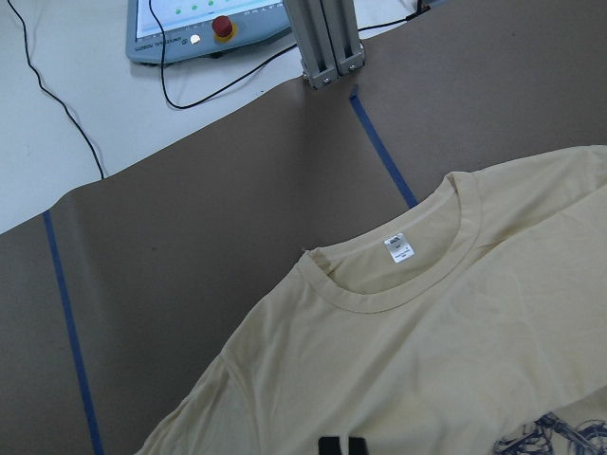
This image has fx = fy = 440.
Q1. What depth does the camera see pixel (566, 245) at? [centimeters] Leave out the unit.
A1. 40.0

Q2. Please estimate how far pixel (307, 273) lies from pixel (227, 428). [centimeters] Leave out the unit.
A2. 16.8

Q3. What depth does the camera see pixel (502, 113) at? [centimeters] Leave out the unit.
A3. 45.2

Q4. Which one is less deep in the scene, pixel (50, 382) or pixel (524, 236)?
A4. pixel (524, 236)

